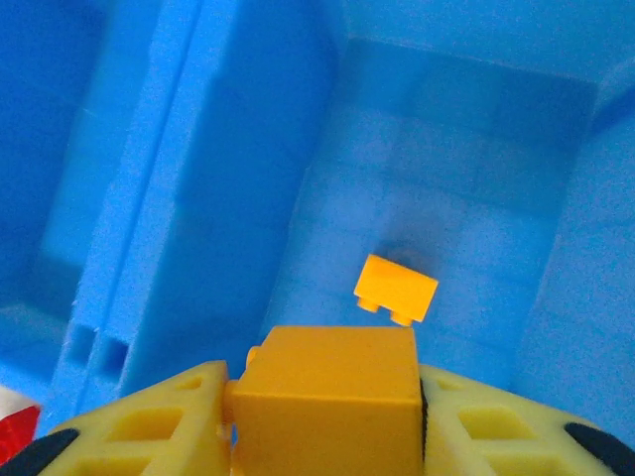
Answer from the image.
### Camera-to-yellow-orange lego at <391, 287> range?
16.6 centimeters

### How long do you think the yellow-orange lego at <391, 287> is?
3.1 centimeters

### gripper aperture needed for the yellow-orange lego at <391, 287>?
1.9 centimeters

